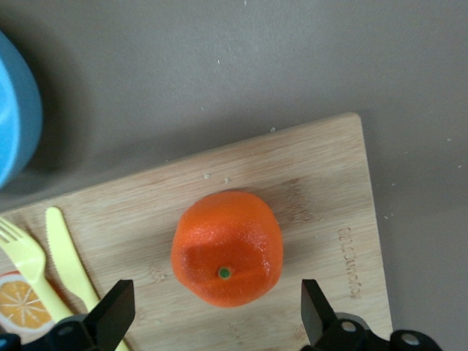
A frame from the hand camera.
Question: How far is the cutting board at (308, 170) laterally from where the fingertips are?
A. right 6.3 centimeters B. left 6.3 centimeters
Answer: A

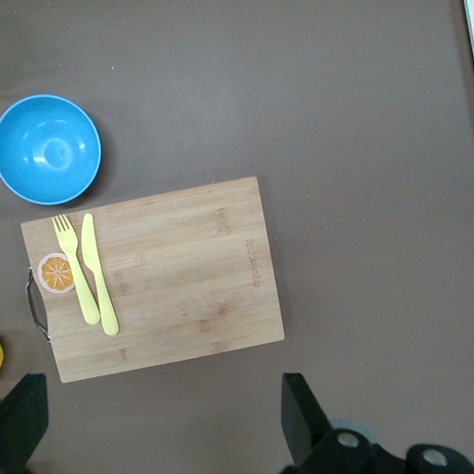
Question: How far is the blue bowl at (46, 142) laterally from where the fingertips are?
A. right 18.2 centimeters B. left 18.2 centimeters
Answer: B

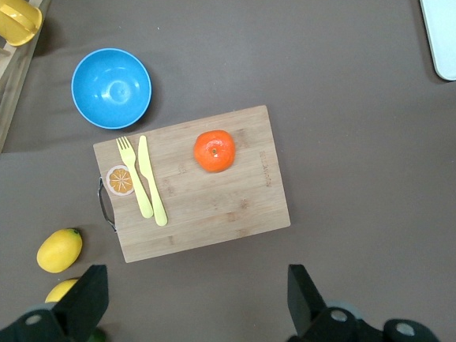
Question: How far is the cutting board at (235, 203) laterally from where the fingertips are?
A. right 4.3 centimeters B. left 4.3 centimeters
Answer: A

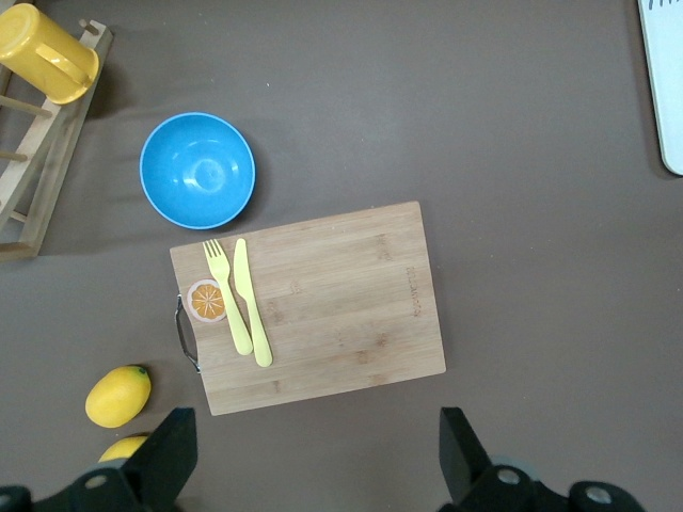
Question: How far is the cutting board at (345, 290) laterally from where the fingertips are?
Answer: Right 1.0 centimeters.

